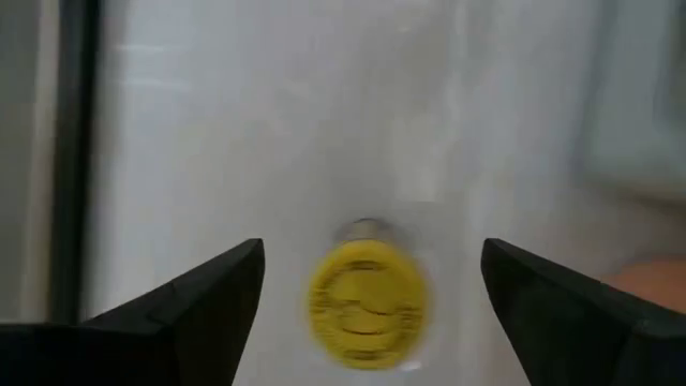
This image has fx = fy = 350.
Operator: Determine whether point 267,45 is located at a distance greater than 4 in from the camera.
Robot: Yes
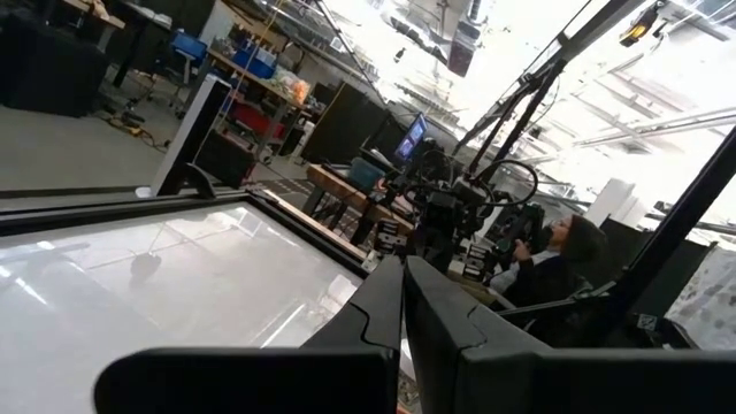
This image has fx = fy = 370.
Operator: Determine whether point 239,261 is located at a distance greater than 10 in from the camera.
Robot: Yes
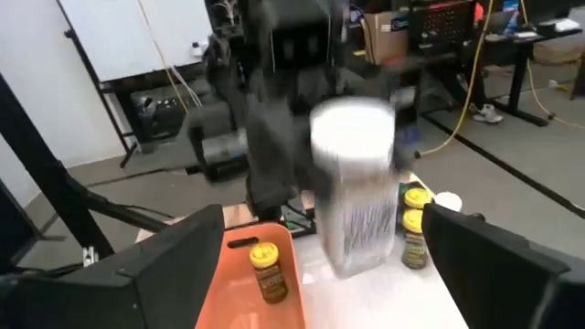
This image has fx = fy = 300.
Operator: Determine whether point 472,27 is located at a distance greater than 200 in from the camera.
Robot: No
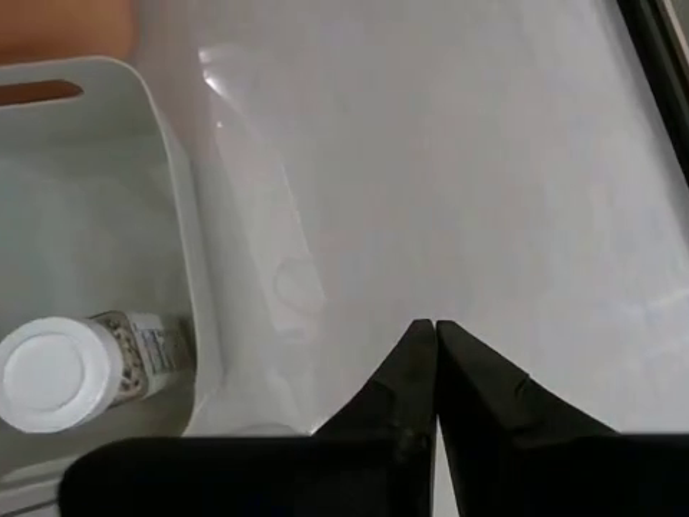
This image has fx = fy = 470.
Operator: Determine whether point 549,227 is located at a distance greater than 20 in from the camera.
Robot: No
